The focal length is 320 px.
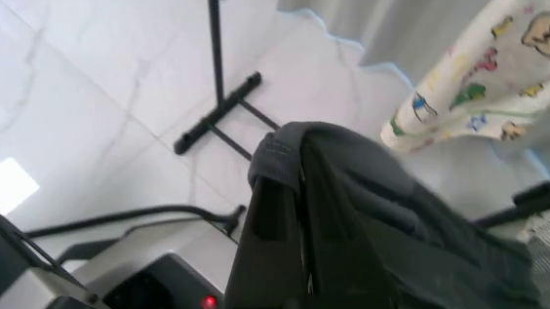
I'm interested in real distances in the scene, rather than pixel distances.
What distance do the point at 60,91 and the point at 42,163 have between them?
0.261 m

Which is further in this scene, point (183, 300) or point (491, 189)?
point (491, 189)

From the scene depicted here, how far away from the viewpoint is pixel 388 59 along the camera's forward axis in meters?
1.206

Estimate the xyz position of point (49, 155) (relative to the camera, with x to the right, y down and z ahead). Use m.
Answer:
(-0.684, 0.003, 0.920)

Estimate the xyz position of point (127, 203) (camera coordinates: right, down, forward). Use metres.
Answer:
(-0.426, 0.140, 0.890)

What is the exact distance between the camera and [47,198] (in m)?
0.868

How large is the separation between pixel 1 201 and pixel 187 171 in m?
0.521

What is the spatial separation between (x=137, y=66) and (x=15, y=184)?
523mm

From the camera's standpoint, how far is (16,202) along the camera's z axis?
85.3cm

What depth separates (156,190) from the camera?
915 mm

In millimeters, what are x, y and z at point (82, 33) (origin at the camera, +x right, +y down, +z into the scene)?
(-711, -447, 1122)

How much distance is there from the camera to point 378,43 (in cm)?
116.2

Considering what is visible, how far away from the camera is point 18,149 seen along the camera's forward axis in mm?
916

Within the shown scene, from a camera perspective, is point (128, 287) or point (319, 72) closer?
point (128, 287)

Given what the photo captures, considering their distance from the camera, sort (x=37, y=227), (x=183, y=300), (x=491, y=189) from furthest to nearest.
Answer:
(x=491, y=189)
(x=37, y=227)
(x=183, y=300)

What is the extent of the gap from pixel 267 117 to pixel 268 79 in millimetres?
164

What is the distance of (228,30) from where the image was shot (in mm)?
1205

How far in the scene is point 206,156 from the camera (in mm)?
975

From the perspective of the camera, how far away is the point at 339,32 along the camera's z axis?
1253 millimetres

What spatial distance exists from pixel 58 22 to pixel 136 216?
0.832m

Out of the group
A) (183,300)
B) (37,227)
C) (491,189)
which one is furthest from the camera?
(491,189)

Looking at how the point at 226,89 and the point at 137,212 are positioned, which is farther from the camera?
the point at 226,89

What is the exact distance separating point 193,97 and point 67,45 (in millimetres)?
513
